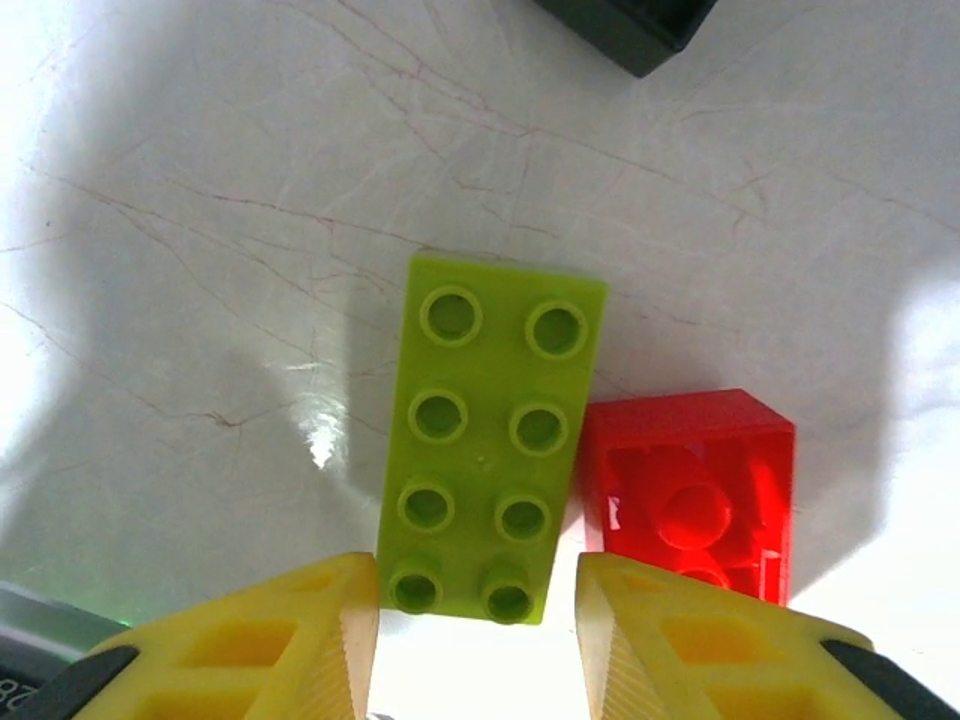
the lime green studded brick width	3.1 cm.
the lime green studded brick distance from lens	9.5 cm.
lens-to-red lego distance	9.9 cm.
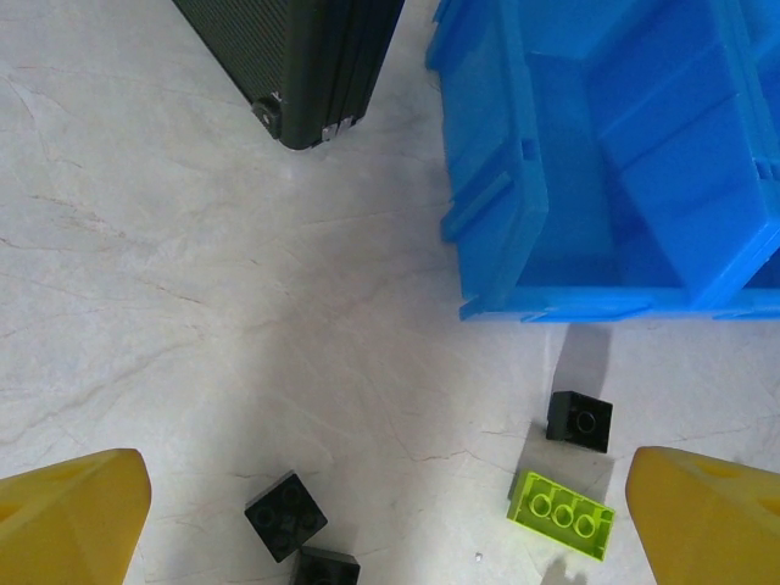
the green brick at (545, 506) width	3.0 cm.
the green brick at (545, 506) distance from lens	28.7 cm.
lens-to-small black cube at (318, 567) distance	24.1 cm.
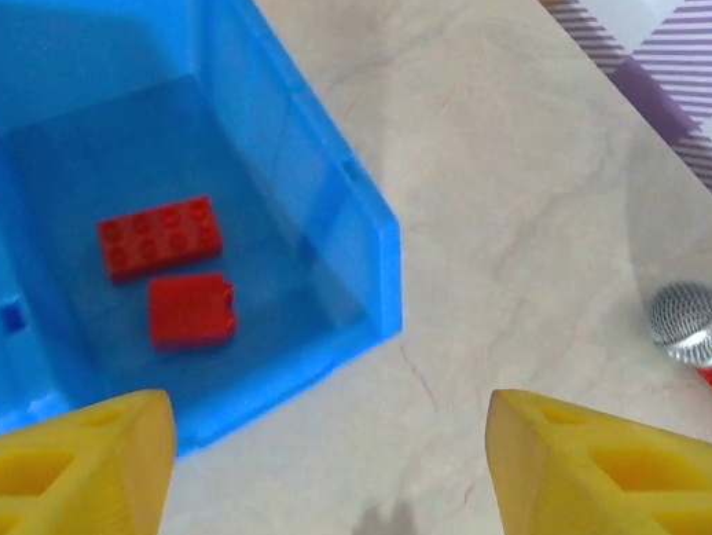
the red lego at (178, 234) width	3.4 cm.
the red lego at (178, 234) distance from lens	30.2 cm.
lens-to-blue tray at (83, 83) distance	33.2 cm.
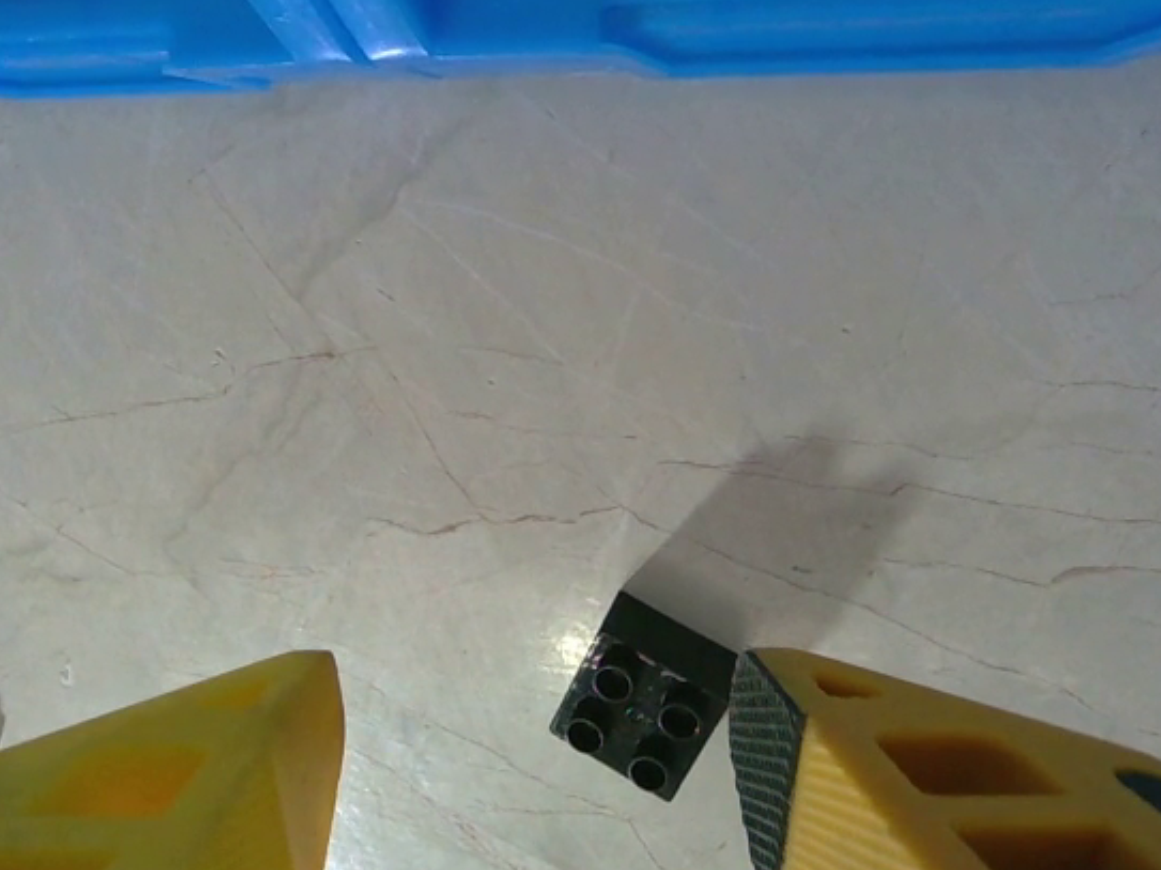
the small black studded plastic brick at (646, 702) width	3.1 cm.
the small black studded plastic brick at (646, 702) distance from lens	18.4 cm.
